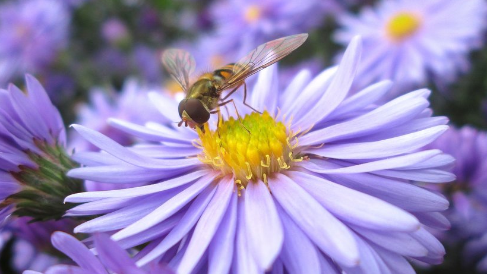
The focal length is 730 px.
1. Say how far the purple aster flower at 282,198 is from the hoverfly at 221,78. Answer in cm. Roughly is fine.
2 cm
2. From the camera, how far is the hoverfly in cm? Roughly is fine.
8 cm
3. Could you estimate how far the purple aster flower at 282,198 is from the camera in cm? Roughly is fine.
7 cm
4. Estimate how far from the lens point 328,226 is. Answer in cm. Roughly is fine.
6 cm
5. What is the depth value of point 174,243 in cm? Roughly is fine.
6 cm
6. How far is the flower disc floret at 249,148 from me, looking through this camera in cm? Roughly is fine.
7 cm
